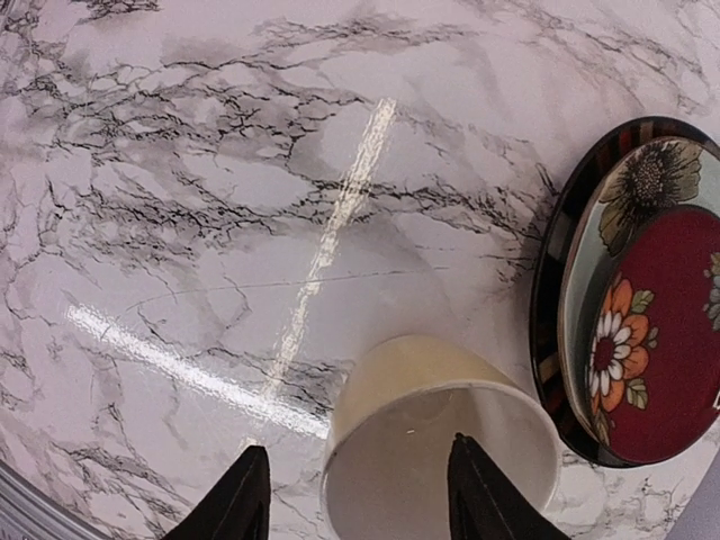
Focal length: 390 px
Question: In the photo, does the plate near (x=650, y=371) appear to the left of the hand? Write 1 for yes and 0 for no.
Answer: 0

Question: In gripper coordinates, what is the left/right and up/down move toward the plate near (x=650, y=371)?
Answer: right by 18.0 cm, down by 4.7 cm

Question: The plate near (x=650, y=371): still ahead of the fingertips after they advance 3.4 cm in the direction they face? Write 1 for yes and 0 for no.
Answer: 1

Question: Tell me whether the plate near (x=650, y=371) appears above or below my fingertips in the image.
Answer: above

